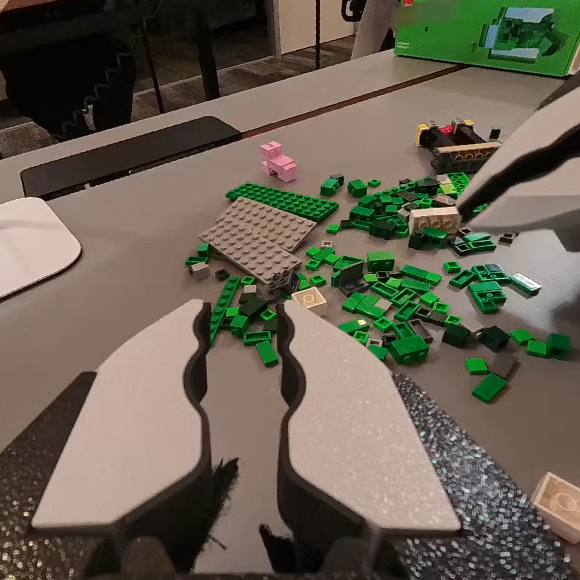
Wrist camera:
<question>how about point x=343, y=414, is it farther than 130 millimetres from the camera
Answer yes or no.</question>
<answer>no</answer>
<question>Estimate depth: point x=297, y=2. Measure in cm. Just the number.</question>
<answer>396.5</answer>
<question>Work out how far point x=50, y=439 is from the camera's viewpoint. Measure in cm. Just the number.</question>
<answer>6.9</answer>
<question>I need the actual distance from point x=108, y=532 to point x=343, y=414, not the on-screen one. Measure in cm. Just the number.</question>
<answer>4.9</answer>
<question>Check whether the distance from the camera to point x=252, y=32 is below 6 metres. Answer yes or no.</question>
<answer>yes</answer>
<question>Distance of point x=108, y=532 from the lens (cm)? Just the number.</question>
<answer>5.5</answer>
